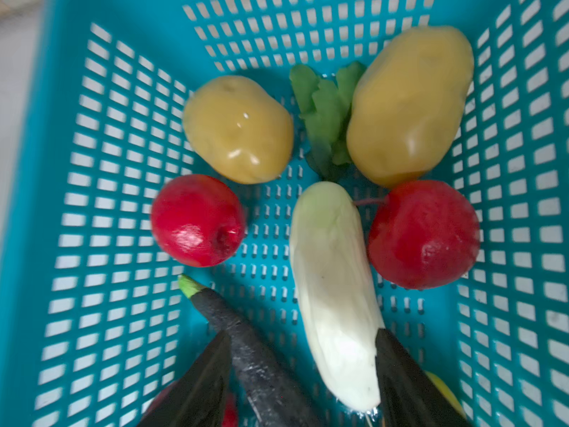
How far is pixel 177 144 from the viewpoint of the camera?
0.656 ft

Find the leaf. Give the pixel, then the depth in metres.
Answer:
[325, 115], 0.166 metres

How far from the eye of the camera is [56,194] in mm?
138

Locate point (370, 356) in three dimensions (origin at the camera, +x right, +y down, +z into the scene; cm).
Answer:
(4.6, 7.2, 12.6)

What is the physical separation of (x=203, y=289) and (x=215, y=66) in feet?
0.566

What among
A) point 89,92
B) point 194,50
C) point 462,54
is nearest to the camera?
point 462,54

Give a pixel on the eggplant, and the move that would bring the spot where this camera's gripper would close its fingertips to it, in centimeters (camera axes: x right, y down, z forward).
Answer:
(248, 343), offset (-3.0, 3.5, 7.2)

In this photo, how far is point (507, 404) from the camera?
109 millimetres

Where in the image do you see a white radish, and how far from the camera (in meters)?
[334,295], 0.132 meters

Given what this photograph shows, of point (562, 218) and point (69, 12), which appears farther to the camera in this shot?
point (69, 12)

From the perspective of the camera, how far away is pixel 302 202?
0.153m

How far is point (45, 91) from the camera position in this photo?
5.25 inches

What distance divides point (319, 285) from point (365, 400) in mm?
63

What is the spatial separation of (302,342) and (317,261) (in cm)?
8.1

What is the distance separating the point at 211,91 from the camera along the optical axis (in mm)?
166

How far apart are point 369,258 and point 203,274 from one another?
13.9 cm

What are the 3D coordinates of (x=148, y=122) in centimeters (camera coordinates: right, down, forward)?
(-9.7, -6.1, 17.9)

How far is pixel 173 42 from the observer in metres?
0.185

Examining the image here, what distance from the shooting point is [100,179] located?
6.08 inches

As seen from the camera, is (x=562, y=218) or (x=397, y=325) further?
(x=397, y=325)
